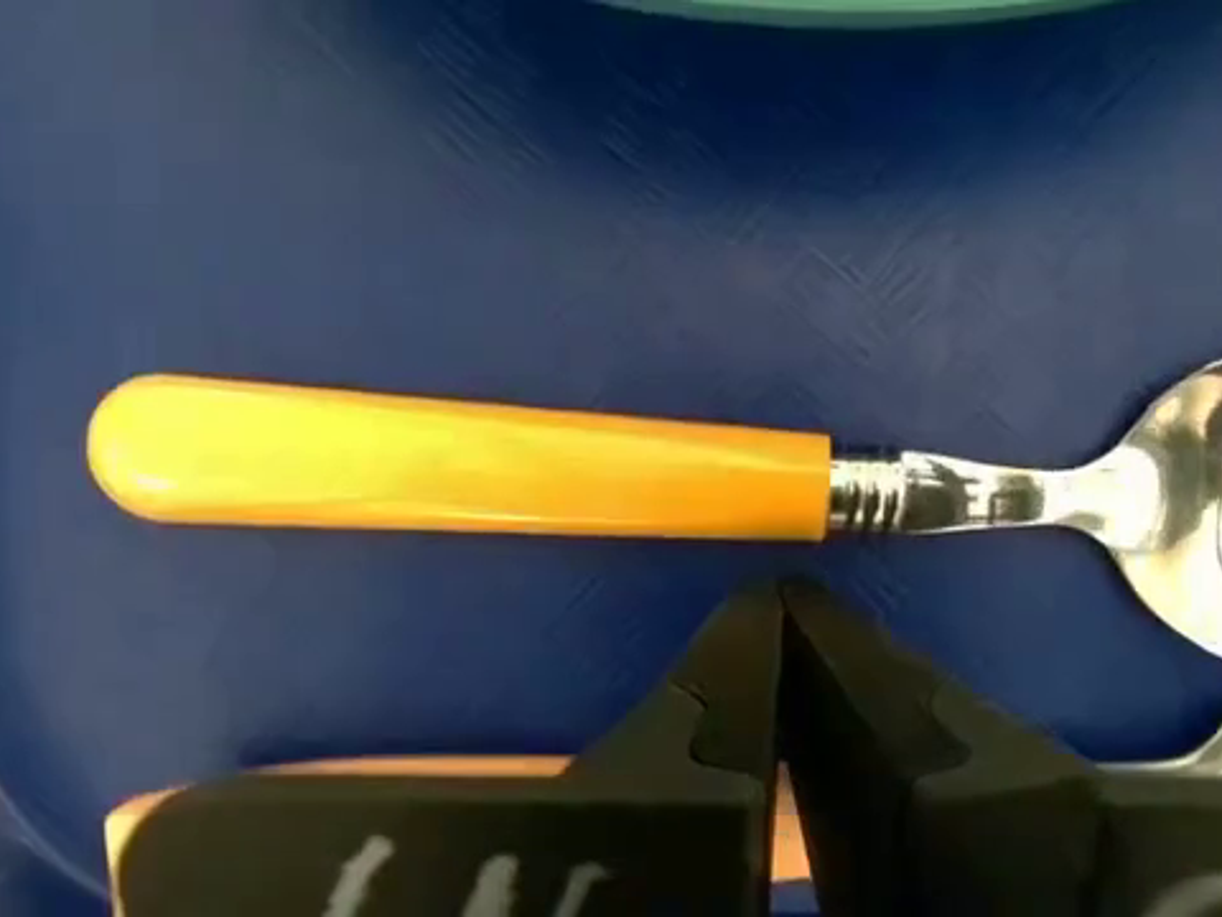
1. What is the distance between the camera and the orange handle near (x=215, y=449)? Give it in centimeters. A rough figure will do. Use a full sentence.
The orange handle near (x=215, y=449) sits 10 cm from the camera.
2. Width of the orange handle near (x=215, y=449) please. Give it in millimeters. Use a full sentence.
The width across the orange handle near (x=215, y=449) works out to 16 mm.
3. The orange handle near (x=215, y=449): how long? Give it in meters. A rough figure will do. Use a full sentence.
End to end, the orange handle near (x=215, y=449) spans about 0.09 m.
